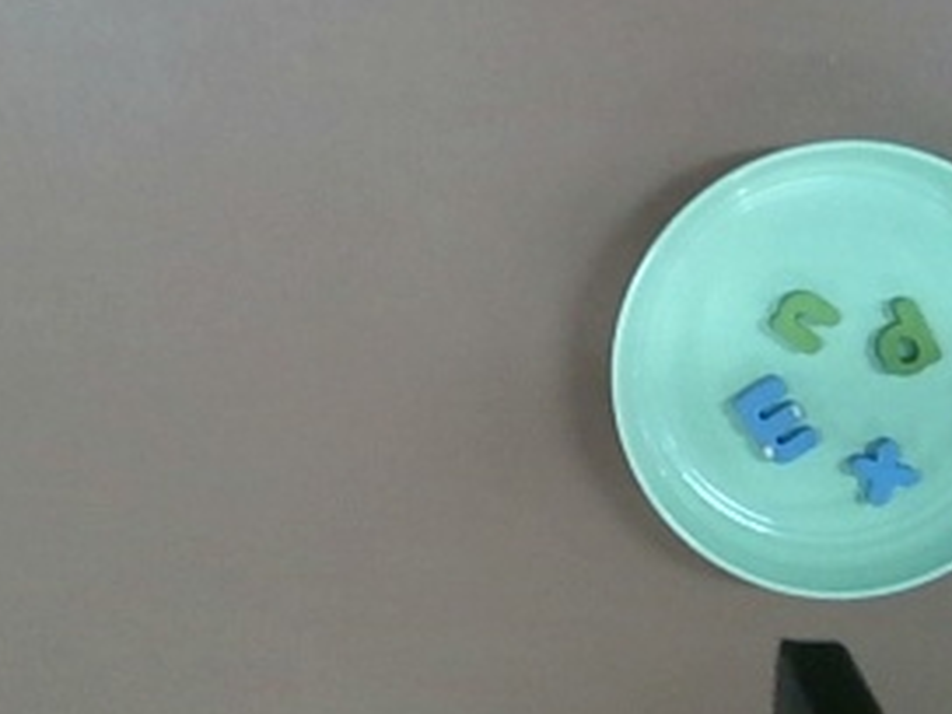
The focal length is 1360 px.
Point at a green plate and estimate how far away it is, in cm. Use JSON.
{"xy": [873, 225], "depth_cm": 59.4}
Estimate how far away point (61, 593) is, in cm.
62.0
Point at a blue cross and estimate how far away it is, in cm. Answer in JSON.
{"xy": [880, 467], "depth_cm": 59.8}
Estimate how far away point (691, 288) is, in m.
0.597
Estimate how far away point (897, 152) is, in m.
0.573
